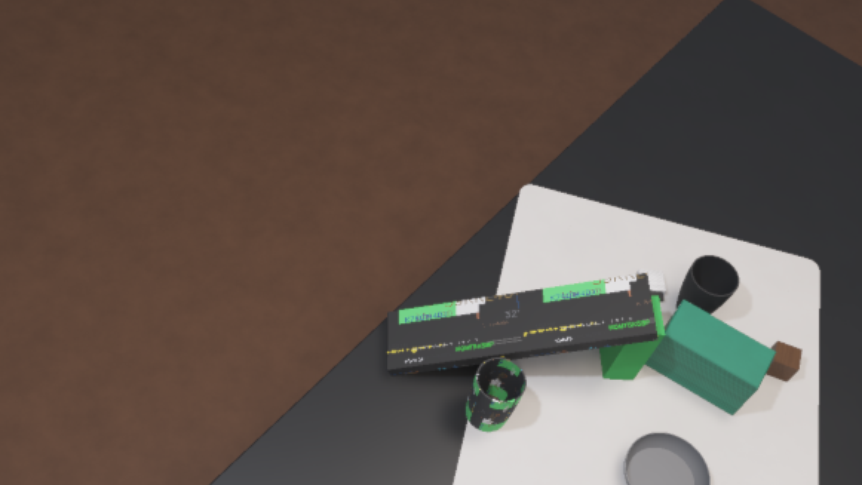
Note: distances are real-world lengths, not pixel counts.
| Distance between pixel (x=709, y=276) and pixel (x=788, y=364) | 0.116 m |
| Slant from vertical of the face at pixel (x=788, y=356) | 89° |
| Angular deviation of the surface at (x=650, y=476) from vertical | 90° |
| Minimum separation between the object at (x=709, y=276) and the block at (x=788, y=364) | 0.065 m |
